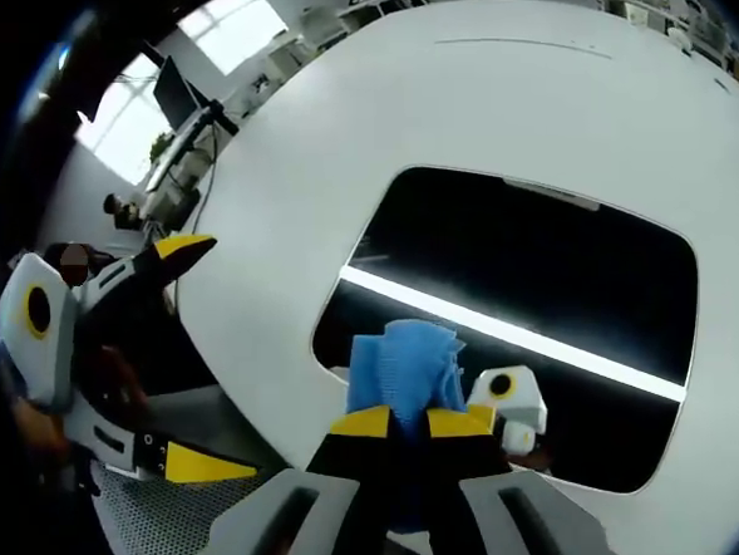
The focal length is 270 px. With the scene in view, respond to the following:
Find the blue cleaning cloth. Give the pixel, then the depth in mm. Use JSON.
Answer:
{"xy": [407, 372], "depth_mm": 109}

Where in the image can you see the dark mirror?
(531, 271)

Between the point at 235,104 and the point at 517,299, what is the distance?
17.084 ft

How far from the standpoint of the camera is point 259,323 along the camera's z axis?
214 millimetres

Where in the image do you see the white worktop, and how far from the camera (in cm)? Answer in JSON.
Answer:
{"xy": [543, 96], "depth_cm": 17.5}

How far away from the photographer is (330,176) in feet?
0.814

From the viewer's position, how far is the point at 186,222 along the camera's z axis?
1.460 feet

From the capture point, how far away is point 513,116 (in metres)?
0.180

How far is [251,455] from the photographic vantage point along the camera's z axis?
0.159m

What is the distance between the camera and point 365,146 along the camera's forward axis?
24.5 cm

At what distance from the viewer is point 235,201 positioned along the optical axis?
0.342 metres

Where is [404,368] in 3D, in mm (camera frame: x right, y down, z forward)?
(15, 40, 110)

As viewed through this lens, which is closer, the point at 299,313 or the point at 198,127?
the point at 299,313

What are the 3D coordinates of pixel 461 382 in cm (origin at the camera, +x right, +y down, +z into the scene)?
(4.6, 5.3, 12.2)

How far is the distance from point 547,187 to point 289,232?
0.218 metres

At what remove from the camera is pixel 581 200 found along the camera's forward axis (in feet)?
0.403

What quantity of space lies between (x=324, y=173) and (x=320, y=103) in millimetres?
211

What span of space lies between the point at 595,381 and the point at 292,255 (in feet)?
0.773

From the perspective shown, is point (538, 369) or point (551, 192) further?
point (551, 192)

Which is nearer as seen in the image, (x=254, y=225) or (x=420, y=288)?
(x=420, y=288)
